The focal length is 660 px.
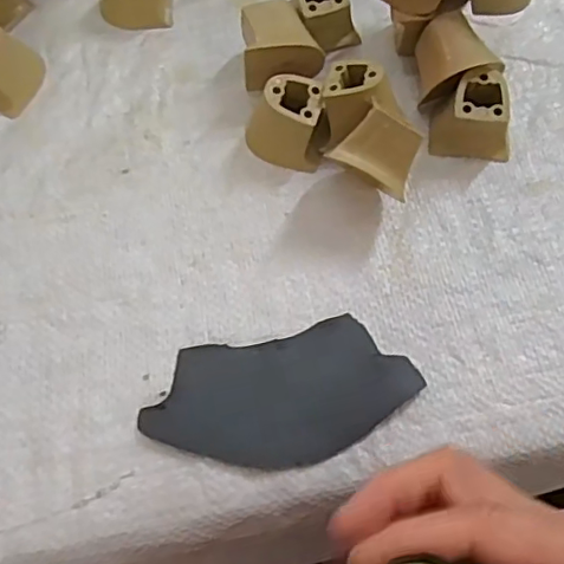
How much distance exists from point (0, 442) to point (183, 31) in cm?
25.4

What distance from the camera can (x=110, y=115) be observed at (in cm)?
37.8

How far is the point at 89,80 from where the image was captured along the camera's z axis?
38.5 centimetres

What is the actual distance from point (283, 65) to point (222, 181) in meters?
0.07

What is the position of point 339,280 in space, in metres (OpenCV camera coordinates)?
(0.030, -0.001, 0.337)

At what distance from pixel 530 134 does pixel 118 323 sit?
0.810ft

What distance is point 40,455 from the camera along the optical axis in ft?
1.01

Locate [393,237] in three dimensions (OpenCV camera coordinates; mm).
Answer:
(59, -24, 345)

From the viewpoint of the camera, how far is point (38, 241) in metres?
0.35

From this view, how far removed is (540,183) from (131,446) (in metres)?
0.25

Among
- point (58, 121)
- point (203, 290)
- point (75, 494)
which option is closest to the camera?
point (75, 494)

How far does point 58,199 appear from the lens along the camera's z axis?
1.179 feet

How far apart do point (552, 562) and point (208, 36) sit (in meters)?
0.33

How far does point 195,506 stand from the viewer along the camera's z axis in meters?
0.30

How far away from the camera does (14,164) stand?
1.205 ft

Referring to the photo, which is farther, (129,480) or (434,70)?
(434,70)

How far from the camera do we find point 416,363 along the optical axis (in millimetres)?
319

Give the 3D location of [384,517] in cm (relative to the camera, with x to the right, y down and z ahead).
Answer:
(3.7, 8.3, 23.8)

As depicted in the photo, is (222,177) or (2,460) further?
(222,177)

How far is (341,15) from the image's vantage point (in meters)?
0.37

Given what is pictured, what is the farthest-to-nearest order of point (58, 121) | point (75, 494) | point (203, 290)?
1. point (58, 121)
2. point (203, 290)
3. point (75, 494)

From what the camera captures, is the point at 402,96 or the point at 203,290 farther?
the point at 402,96

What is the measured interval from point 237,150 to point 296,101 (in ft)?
0.16
